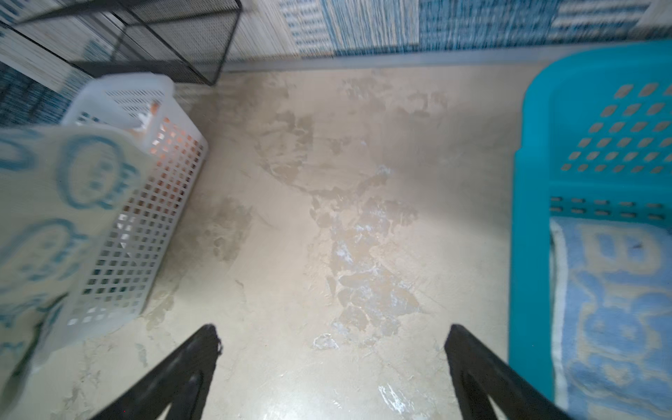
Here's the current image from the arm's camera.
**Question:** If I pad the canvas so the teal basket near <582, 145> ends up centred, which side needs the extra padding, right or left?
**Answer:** right

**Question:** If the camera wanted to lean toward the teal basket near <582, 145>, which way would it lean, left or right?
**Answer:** right

